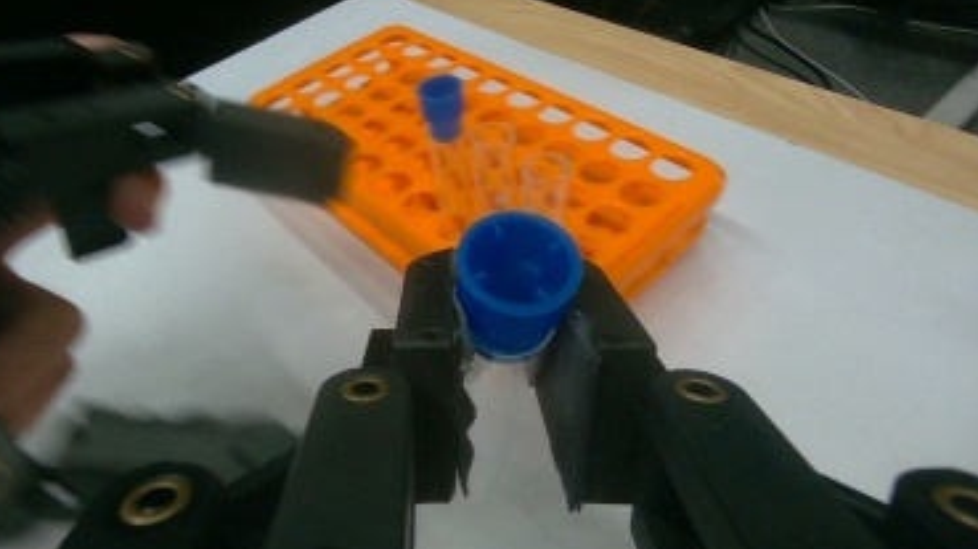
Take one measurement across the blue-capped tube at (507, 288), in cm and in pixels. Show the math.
Physical size: about 2.3 cm
Edge pixels: (478, 347), (543, 217)
Apparent size = sqrt((543 - 478)^2 + (347 - 217)^2) = 145 px
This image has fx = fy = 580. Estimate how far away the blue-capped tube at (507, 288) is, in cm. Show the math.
Depth = focal length * physical size / apparent size = 580 * 2.3 / 145 = 9.2 cm
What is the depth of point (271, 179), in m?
0.165
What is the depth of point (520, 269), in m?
0.094
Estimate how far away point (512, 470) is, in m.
0.222
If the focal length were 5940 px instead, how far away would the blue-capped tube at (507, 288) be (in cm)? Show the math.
Depth = focal length * physical size / apparent size = 5940 * 2.3 / 145 = 94.2 cm
